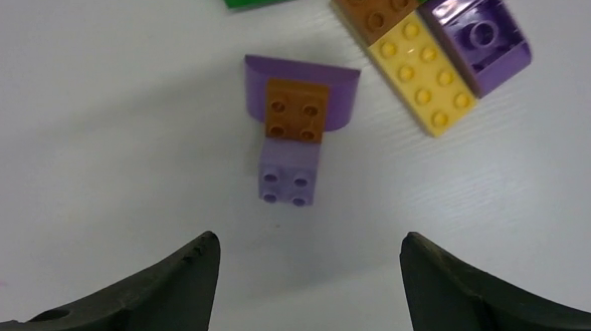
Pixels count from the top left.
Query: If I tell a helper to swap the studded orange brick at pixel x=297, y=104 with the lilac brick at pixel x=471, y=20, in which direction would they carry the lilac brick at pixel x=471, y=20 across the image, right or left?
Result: left
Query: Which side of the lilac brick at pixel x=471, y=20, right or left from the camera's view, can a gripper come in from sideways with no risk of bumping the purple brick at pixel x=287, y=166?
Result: right
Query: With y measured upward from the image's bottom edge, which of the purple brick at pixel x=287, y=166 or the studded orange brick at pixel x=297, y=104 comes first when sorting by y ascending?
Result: the purple brick
